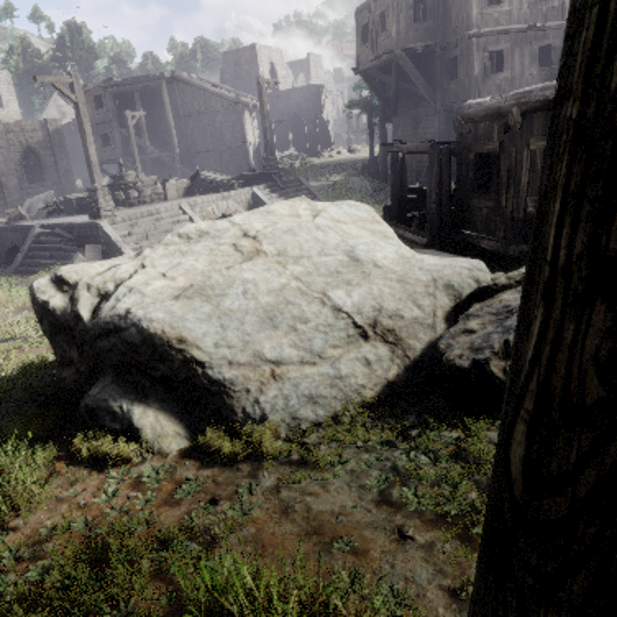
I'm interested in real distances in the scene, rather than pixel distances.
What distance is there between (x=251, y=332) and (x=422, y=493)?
2717 millimetres

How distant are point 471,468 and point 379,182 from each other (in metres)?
29.9

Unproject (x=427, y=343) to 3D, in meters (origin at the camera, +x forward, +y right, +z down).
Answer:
(7.07, 1.53, 0.46)

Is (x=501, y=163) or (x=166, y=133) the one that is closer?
(x=501, y=163)

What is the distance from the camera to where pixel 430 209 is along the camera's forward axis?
545 inches

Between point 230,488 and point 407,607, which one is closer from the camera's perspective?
point 407,607

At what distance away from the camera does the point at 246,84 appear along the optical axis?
52591 mm

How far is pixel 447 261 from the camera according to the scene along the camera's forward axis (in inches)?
323

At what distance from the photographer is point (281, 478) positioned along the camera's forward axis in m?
5.04

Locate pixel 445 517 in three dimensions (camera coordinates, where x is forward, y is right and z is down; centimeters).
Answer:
(456, 114, 177)

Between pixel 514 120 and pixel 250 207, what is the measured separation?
13637 mm

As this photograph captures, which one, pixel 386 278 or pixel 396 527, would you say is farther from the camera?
pixel 386 278

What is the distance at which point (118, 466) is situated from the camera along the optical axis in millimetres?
5639

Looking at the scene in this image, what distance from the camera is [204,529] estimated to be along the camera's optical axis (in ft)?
15.1

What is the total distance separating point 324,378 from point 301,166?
137 feet

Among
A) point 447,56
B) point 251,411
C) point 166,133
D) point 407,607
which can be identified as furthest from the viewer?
point 166,133

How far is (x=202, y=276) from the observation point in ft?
23.6

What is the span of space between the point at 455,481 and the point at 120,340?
397cm

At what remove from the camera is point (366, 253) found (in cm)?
788

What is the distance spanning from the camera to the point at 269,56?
176ft

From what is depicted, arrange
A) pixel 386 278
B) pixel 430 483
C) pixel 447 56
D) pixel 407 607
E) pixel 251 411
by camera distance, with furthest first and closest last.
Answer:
1. pixel 447 56
2. pixel 386 278
3. pixel 251 411
4. pixel 430 483
5. pixel 407 607

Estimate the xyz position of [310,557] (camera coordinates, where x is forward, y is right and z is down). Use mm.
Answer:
(4221, 7, 1996)

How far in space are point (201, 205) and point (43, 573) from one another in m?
17.6
